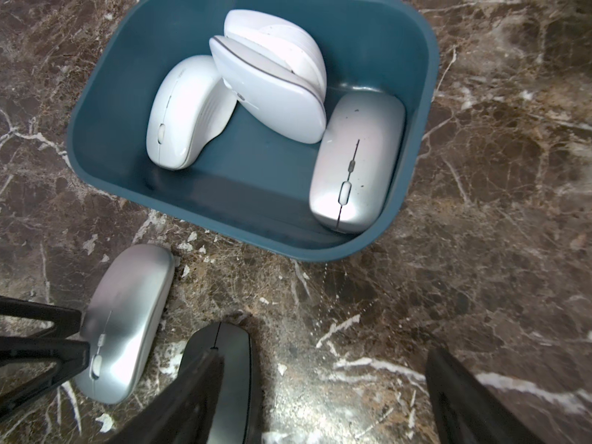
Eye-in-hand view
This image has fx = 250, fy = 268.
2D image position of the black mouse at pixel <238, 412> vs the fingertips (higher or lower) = lower
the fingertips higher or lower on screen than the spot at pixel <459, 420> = higher
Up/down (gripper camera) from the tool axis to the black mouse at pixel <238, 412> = down
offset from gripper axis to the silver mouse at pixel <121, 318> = 15.2 centimetres to the left, 5.7 centimetres down
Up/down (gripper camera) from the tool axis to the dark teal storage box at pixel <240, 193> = up
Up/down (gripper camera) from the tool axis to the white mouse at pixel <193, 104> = up
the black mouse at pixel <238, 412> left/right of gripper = left
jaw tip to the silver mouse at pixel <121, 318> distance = 17.9 centimetres
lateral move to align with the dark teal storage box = 7.2 centimetres to the left
